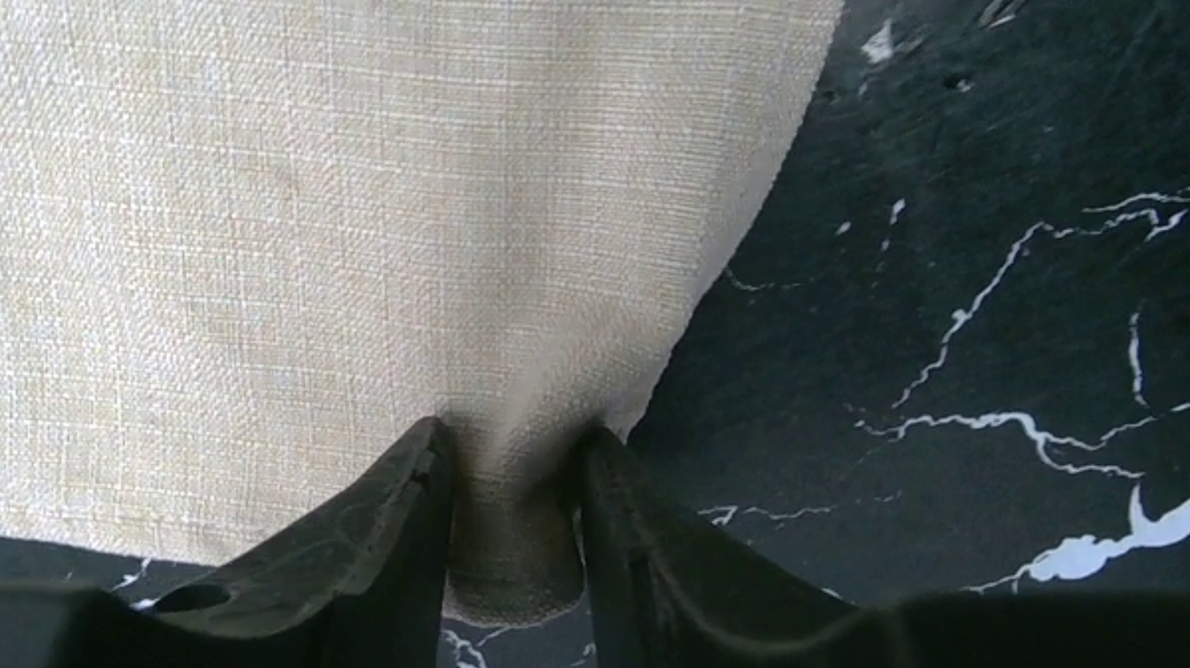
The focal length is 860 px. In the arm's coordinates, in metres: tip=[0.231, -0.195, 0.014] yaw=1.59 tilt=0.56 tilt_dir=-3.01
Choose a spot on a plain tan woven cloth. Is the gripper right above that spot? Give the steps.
Plain tan woven cloth: at (235, 159)
Going straight down, the gripper lands at: (512, 438)
Gap right in the image ≈ -0.044 m
Gap up in the image ≈ 0.048 m
Image right, in the arm's axes = (cos(yaw), sin(yaw)) = (cos(1.59), sin(1.59)) = (-0.019, 1.000)
Image up, in the arm's axes = (-sin(yaw), cos(yaw)) = (-1.000, -0.019)
Move = gap right × image right + gap up × image up = -0.044 × (-0.019, 1.000) + 0.048 × (-1.000, -0.019) = (-0.047, -0.045) m
Goal = tip + move = (0.231, -0.195) + (-0.047, -0.045) = (0.184, -0.240) m
Length of the move = √((-0.047)² + (-0.045)²) = 0.065 m
Lined up (within 0.02 m)? 0.065 ≥ 0.02, so no
